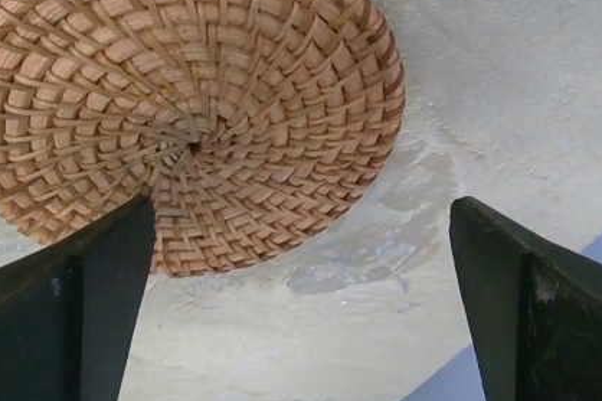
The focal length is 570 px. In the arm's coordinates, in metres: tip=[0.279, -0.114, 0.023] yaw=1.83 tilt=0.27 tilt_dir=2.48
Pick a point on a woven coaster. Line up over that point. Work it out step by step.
Woven coaster: pixel (202, 68)
Going straight down, the gripper lands at: (292, 184)
Error right in the image ≈ -0.019 m
Error up in the image ≈ 0.040 m
Image right, in the arm's axes = (cos(yaw), sin(yaw)) = (cos(1.83), sin(1.83)) = (-0.256, 0.967)
Image up, in the arm's axes = (-sin(yaw), cos(yaw)) = (-0.967, -0.256)
Move = error right × image right + error up × image up = -0.019 × (-0.256, 0.967) + 0.040 × (-0.967, -0.256) = (-0.034, -0.029) m
Target = tip + move = (0.279, -0.114) + (-0.034, -0.029) = (0.245, -0.143) m
Length of the move = √((-0.034)² + (-0.029)²) = 0.045 m
Lined up before moving (within 0.02 m)? 0.045 ≥ 0.02, so no
